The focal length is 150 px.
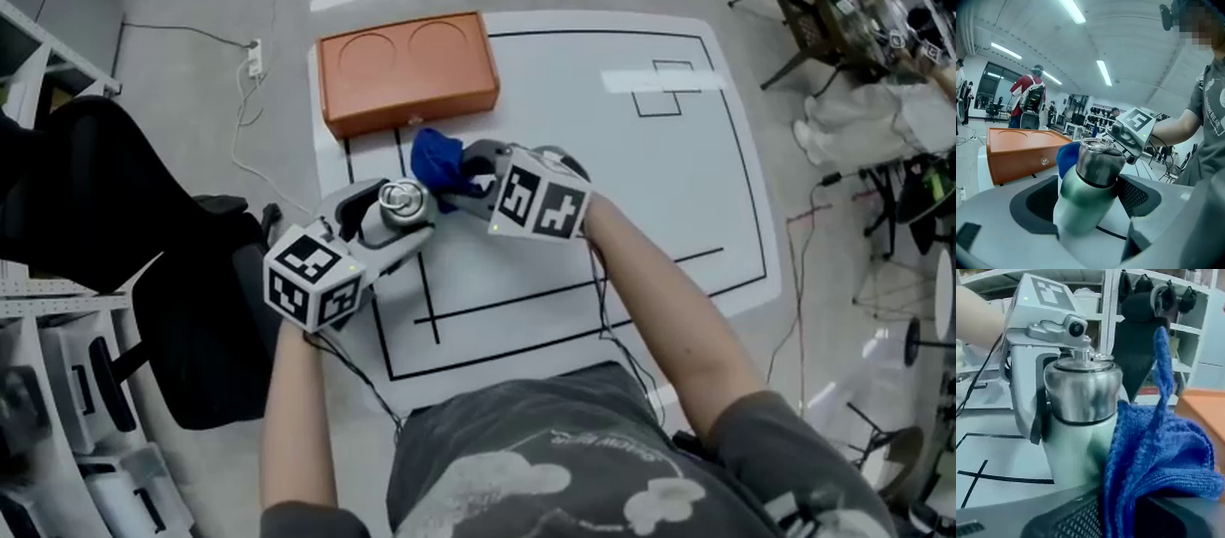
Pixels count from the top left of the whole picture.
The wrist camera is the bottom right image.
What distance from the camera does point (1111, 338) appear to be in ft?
4.247

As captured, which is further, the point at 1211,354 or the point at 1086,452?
the point at 1211,354

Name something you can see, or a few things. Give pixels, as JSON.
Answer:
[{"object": "blue cloth", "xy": [1150, 453]}]

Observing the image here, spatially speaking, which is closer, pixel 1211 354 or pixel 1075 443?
pixel 1075 443

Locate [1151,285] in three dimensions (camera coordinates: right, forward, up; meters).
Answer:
(0.449, 0.984, 0.978)

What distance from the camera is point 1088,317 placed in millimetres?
1223

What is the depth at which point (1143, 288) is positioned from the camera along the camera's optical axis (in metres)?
1.002

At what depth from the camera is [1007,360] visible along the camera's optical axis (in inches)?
6.76

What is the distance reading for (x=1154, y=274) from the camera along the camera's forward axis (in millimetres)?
985

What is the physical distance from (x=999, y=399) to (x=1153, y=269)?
2.344m

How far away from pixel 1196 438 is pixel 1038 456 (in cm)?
19.5

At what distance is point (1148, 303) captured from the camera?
48.6 cm

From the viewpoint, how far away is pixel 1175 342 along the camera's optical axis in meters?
1.452

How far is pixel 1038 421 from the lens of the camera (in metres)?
0.100

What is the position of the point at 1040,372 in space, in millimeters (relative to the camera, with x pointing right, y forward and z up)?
(-44, 130, 27)

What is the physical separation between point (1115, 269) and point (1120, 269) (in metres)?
0.033

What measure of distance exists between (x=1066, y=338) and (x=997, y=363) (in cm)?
150.0

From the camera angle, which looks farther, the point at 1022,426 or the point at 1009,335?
the point at 1009,335
